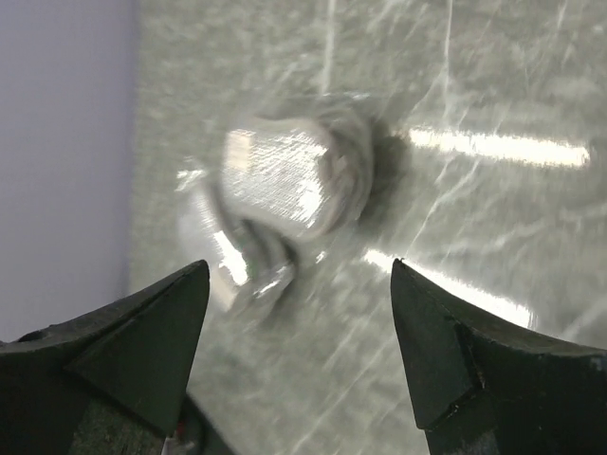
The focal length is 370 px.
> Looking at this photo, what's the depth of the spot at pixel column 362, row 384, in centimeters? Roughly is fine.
Roughly 31 cm
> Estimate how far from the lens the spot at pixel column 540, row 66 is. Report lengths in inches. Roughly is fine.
Roughly 8 in
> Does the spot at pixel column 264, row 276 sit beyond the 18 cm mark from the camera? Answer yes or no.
Yes
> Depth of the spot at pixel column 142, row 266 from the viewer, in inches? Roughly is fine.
Roughly 26 in
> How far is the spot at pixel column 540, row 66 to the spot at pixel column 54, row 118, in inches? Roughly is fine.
Roughly 28 in
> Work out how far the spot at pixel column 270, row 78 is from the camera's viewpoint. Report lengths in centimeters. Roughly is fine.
Roughly 38 cm
